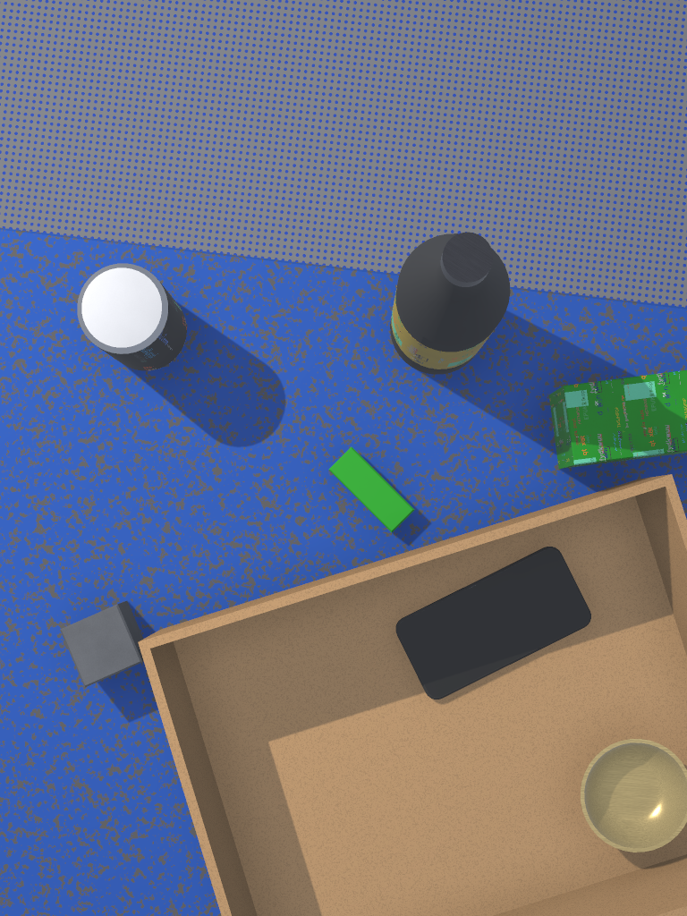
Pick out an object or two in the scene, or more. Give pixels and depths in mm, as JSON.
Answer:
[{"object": "can", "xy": [131, 317], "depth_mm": 1010}, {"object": "block", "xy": [104, 643], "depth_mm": 1073}]

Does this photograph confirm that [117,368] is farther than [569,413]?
Yes

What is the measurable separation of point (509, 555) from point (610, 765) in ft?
0.597

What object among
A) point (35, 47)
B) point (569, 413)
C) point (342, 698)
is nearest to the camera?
point (569, 413)

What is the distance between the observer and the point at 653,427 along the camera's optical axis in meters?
1.046

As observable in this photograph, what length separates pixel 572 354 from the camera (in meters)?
1.129

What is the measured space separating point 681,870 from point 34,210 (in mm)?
1415

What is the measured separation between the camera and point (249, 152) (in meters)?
2.085

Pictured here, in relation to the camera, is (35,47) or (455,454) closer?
(455,454)

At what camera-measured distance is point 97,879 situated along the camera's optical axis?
1.112 m

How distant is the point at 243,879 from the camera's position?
1.096 m

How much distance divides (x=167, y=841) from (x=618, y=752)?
14.28 inches

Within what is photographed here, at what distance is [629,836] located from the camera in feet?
3.584

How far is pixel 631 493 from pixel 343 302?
0.286 meters

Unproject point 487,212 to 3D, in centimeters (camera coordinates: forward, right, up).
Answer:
(207.9, 21.3, 36.4)

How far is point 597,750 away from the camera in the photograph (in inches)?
43.76

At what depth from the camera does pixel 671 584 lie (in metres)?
1.088

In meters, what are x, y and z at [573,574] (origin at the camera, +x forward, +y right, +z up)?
(1.118, 0.183, -0.093)
